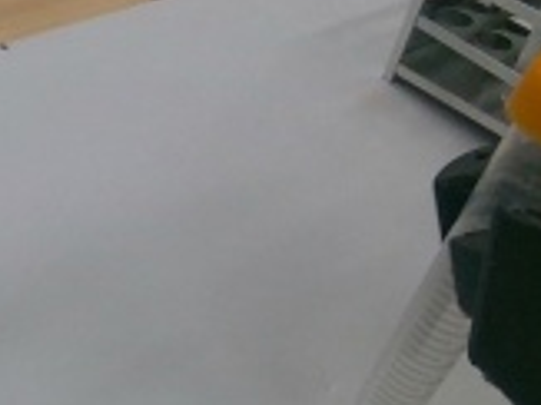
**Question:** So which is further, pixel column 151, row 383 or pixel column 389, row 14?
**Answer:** pixel column 389, row 14

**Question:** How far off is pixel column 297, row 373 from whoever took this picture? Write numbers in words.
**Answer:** two hundred seventy-three millimetres

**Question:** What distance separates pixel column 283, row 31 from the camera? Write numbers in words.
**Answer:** four hundred forty-four millimetres

